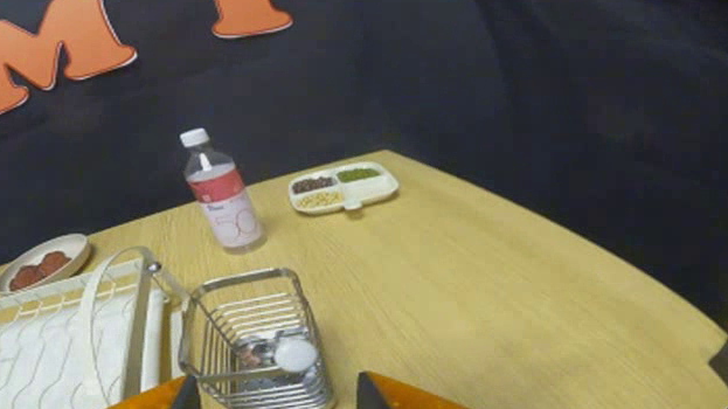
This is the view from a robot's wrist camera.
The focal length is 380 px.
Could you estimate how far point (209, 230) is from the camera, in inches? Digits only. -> 20.1
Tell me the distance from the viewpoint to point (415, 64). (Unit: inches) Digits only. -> 27.4
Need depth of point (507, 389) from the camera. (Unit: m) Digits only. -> 0.229
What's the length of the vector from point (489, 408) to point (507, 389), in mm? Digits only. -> 22
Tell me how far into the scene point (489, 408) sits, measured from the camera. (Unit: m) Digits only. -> 0.217
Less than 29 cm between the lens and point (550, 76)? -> no
